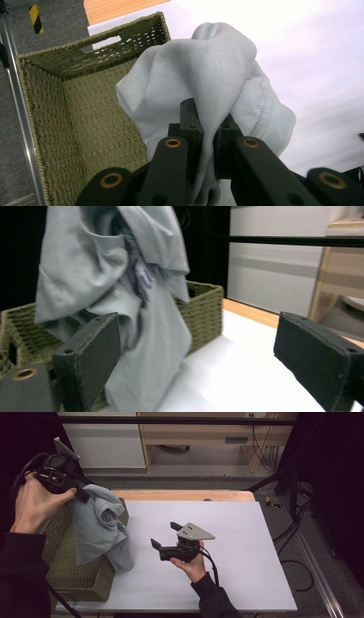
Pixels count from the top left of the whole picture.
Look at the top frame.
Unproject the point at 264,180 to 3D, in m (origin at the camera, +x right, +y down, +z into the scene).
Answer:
(0.024, 0.023, 0.054)

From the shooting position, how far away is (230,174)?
0.08 meters

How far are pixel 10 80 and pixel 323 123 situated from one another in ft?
4.83

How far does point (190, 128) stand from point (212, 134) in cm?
1.1

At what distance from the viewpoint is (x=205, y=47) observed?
92 mm

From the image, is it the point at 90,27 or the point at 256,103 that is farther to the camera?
the point at 90,27

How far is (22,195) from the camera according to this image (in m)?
1.03

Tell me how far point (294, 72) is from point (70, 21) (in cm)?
124.8

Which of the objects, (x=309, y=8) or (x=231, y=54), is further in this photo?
(x=309, y=8)

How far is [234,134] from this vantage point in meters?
0.08

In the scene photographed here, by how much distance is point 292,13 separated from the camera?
1.444 ft

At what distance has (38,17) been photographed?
1130 millimetres

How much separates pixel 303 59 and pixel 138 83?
0.43 metres

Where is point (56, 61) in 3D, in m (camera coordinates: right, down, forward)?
(-0.239, -0.080, 0.354)

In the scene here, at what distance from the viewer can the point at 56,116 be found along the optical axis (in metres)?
0.36

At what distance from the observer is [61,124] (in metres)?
0.36

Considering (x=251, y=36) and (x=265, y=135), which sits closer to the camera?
(x=265, y=135)
